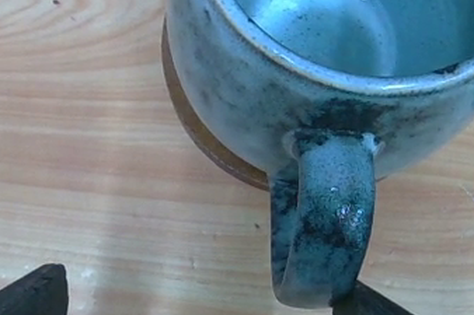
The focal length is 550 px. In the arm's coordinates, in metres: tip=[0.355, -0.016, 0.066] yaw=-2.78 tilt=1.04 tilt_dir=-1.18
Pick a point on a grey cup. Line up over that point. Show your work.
Grey cup: pixel (349, 16)
Where the gripper would land: (205, 292)
Offset right in the image ≈ 0.049 m
Offset up in the image ≈ 0.096 m
Image right, in the arm's axes = (cos(yaw), sin(yaw)) = (cos(-2.78), sin(-2.78)) = (-0.935, -0.354)
Image up, in the arm's axes = (-sin(yaw), cos(yaw)) = (0.354, -0.935)
Move = offset right × image right + offset up × image up = 0.049 × (-0.935, -0.354) + 0.096 × (0.354, -0.935) = (-0.012, -0.107) m
New position = tip + move = (0.355, -0.016) + (-0.012, -0.107) = (0.343, -0.123) m
Distance to move = √((-0.012)² + (-0.107)²) = 0.108 m
Lined up to begin with (within 0.02 m)? 0.108 ≥ 0.02, so no
